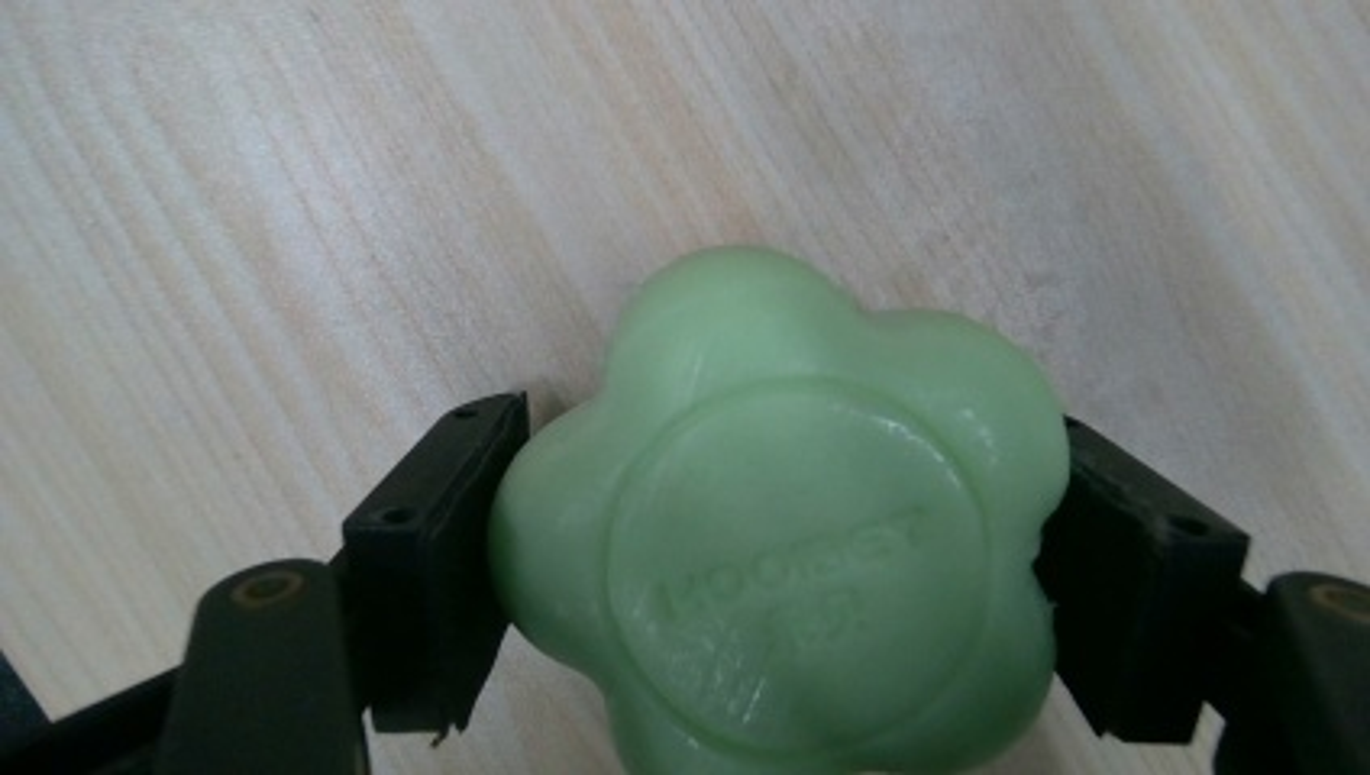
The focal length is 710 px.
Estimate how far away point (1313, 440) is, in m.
0.103
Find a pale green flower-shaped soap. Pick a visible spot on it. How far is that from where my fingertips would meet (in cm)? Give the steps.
Where the fingertips would meet: at (739, 428), depth ≈ 11.2 cm
Pale green flower-shaped soap: at (767, 518), depth ≈ 6.6 cm
Forward = object depth − fingertip depth = 6.6 − 11.2 = -4.6 cm
Right of the fingertips ≈ -0.1 cm
Down from the fingertips ≈ 0.6 cm
Straight-line distance = √(forward² + right² + down²) = √((-4.6)² + (-0.1)² + 0.6²) = 4.6 cm
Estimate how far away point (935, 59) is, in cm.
9.9
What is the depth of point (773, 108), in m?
0.100
